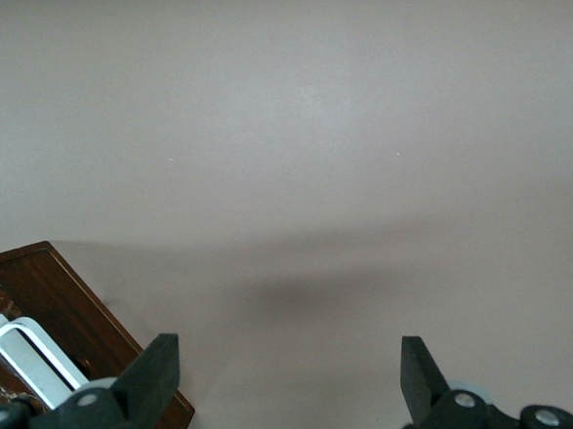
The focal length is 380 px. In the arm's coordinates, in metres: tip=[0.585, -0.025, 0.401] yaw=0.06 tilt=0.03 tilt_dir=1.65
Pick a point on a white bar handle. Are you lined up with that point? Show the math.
White bar handle: pixel (34, 362)
Going straight down, the gripper lands at: (305, 199)
Offset right in the picture ≈ -0.299 m
Offset up in the picture ≈ -0.155 m
Picture right, in the arm's axes = (cos(yaw), sin(yaw)) = (cos(0.06), sin(0.06)) = (0.998, 0.060)
Picture up, in the arm's axes = (-sin(yaw), cos(yaw)) = (-0.060, 0.998)
Move = offset right × picture right + offset up × picture up = -0.299 × (0.998, 0.060) + (-0.155) × (-0.060, 0.998) = (-0.289, -0.173) m
Target = tip + move = (0.585, -0.025) + (-0.289, -0.173) = (0.296, -0.198) m
Distance to move = √((-0.289)² + (-0.173)²) = 0.337 m
Lined up (within 0.02 m)? 0.337 ≥ 0.02, so no
